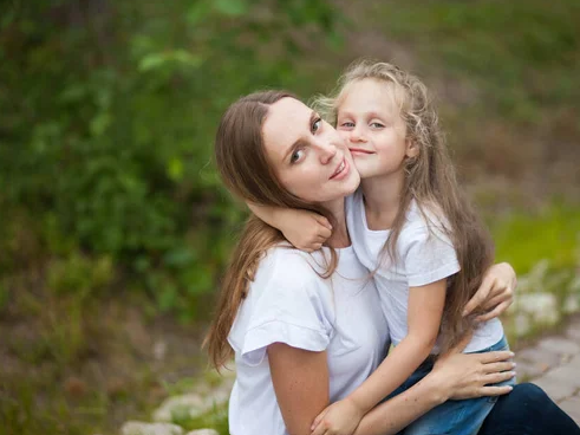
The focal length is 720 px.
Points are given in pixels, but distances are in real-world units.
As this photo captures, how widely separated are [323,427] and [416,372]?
492 millimetres

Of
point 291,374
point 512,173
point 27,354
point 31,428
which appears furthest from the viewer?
point 512,173

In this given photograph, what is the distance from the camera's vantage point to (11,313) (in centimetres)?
478

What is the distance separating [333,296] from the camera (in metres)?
2.28

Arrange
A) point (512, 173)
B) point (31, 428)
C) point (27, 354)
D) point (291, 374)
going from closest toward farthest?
point (291, 374) → point (31, 428) → point (27, 354) → point (512, 173)

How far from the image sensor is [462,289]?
2.35 m

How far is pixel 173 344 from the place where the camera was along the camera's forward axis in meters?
5.05

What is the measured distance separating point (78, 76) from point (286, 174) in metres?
3.50

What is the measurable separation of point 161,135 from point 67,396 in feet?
5.98

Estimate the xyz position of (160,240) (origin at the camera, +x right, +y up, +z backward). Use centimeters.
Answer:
(-94, -17, -521)

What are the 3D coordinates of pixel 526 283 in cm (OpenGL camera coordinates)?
(158, -44, -477)

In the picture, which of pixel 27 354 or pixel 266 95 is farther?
pixel 27 354

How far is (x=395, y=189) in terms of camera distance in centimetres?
242

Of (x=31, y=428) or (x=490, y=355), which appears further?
(x=31, y=428)

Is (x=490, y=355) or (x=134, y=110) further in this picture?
(x=134, y=110)

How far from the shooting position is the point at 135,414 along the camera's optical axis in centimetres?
415

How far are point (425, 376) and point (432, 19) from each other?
24.0 feet

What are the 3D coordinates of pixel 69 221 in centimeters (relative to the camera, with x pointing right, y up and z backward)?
(-161, -3, -526)

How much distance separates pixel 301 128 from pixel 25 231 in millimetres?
3463

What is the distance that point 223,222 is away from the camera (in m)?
5.69

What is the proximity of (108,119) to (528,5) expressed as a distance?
664cm

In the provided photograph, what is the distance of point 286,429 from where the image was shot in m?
2.29

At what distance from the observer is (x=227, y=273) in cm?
240
